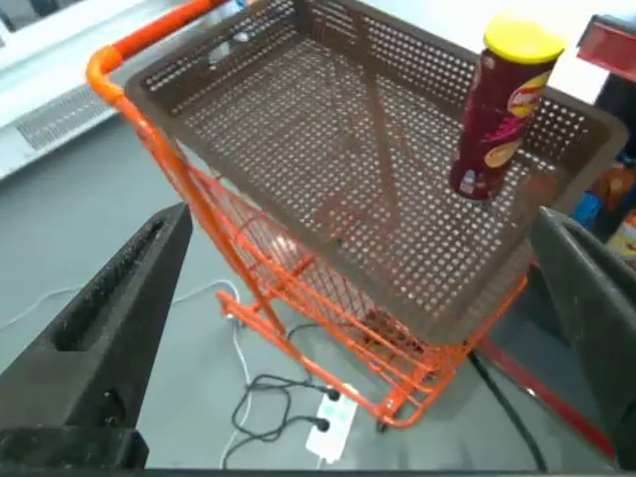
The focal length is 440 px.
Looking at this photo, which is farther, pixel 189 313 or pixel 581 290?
pixel 189 313

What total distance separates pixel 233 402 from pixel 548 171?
3.159 ft

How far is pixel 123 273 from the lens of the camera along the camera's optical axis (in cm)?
9.7

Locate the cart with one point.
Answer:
[140,42]

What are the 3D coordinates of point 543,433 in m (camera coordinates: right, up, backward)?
(0.548, -0.475, -1.032)

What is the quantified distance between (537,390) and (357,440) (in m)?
0.459

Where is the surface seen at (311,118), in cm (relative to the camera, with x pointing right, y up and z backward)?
(-0.8, 17.6, -63.6)

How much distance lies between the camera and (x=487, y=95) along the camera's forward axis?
1.369ft

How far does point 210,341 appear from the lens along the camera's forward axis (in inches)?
49.51

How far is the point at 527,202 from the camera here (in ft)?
1.740

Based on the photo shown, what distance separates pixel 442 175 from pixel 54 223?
4.932 ft

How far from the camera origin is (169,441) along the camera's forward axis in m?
1.134

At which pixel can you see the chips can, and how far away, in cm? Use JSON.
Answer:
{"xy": [503, 107], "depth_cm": 41.5}

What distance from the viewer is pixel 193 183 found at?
65.2cm

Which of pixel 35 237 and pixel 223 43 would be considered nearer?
pixel 223 43

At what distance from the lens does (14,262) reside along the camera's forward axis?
4.948 ft

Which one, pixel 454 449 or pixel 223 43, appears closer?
pixel 223 43

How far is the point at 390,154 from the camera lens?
0.590 meters

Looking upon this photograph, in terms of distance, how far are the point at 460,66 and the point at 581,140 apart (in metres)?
0.183
